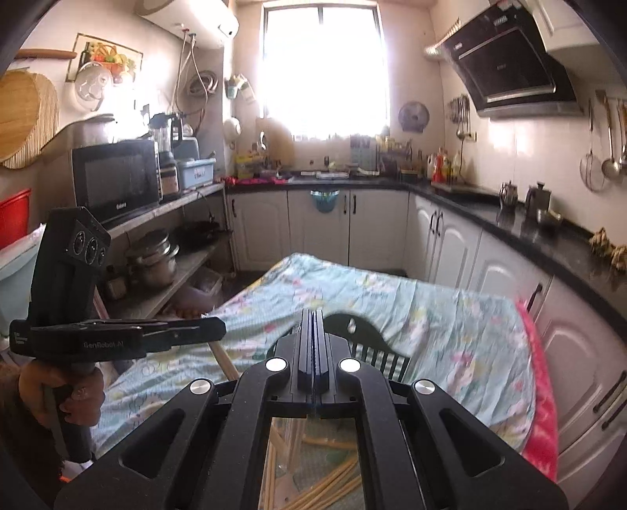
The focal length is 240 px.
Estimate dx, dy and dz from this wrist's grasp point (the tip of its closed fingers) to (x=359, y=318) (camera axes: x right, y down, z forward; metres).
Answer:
(0.059, 0.039, 0.161)

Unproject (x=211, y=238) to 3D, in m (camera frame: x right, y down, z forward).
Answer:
(-0.647, -0.127, 1.465)

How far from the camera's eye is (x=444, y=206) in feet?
3.356

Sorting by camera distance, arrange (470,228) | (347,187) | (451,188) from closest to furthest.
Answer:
(470,228), (451,188), (347,187)

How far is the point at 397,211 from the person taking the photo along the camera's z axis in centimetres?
154.8

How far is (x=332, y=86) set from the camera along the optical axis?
1.736 m

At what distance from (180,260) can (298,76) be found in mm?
1821

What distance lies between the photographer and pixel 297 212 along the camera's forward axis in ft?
5.187

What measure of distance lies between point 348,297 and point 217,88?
1.836m

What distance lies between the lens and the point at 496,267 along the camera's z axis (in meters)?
0.653

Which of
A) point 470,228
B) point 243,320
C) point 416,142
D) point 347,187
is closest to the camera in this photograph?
point 243,320

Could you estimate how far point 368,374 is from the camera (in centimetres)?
7.2

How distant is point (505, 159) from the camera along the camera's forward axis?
1.039 meters

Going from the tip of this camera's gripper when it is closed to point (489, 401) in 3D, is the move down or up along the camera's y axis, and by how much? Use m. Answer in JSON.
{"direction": "down", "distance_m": 0.206}

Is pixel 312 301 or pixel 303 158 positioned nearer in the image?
pixel 312 301

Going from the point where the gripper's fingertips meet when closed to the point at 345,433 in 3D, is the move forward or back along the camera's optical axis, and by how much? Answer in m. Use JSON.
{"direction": "forward", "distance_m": 0.149}

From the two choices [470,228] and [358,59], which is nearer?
[470,228]

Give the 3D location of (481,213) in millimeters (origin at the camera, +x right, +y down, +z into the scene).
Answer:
(671, -174, 764)

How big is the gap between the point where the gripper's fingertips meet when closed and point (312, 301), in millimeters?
475

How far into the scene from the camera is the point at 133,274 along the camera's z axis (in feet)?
2.889

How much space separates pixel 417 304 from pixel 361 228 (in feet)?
3.640

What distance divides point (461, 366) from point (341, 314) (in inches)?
11.12

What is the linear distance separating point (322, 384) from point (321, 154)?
208.6 centimetres

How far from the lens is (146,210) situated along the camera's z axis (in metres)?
0.759

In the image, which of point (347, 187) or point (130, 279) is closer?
point (130, 279)

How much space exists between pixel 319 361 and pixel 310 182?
1.543m

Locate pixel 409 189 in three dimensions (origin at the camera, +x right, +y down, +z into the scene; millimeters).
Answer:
(659, -456, 1476)
